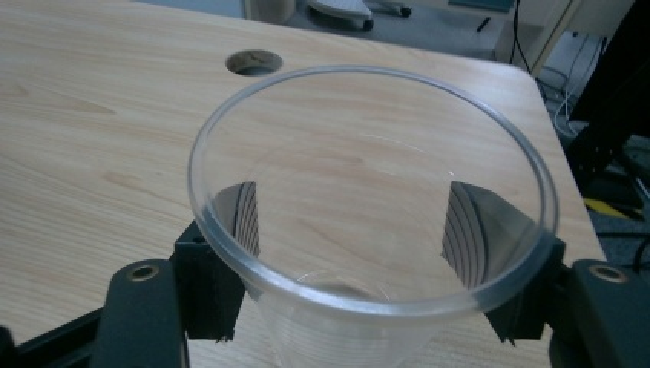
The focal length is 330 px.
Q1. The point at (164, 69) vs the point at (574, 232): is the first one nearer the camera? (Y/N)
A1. N

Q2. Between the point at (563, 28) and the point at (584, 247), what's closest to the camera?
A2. point at (584, 247)

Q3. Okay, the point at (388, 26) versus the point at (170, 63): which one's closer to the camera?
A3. point at (170, 63)

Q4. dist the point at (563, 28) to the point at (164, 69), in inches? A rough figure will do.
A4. 54

